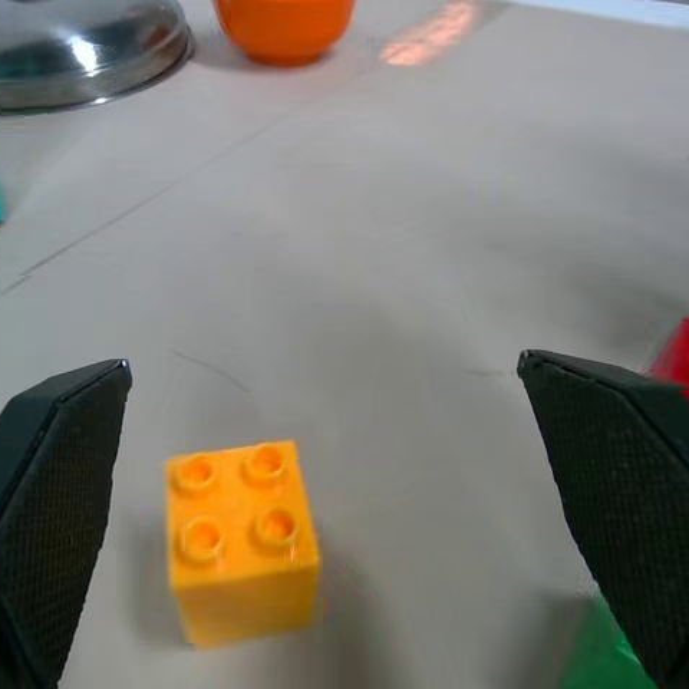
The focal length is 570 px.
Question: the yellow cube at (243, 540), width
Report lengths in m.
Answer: 0.031

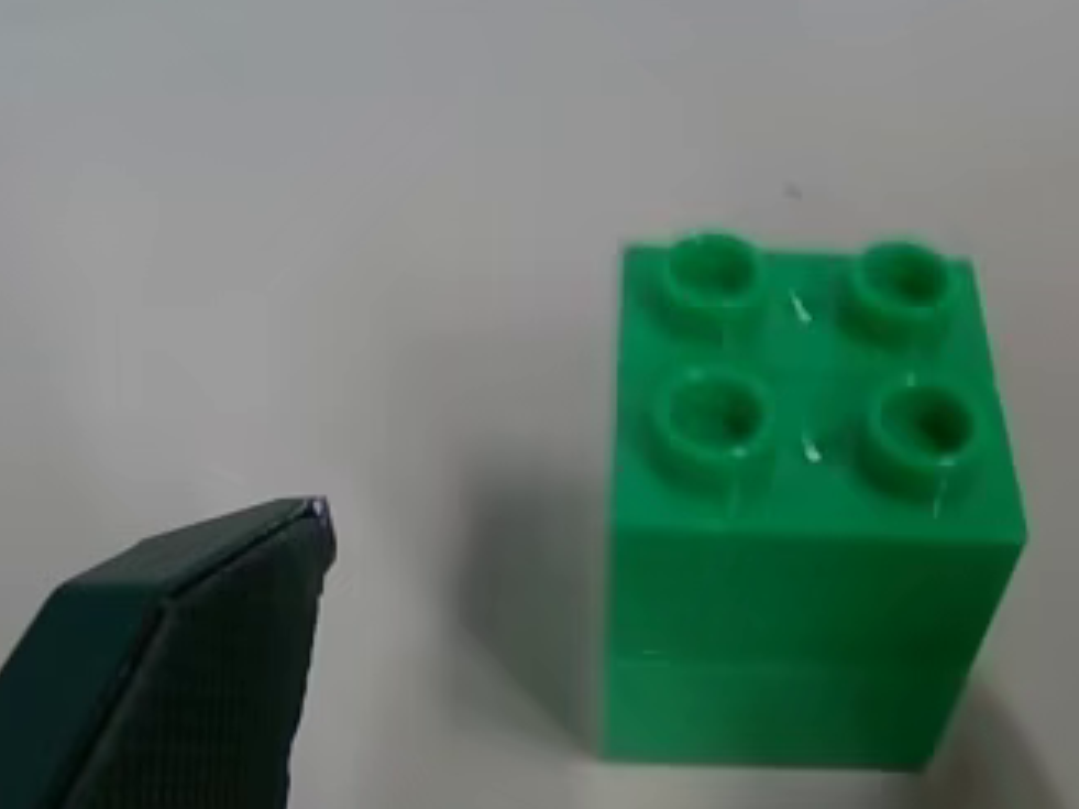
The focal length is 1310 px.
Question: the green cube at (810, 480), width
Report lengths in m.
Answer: 0.032

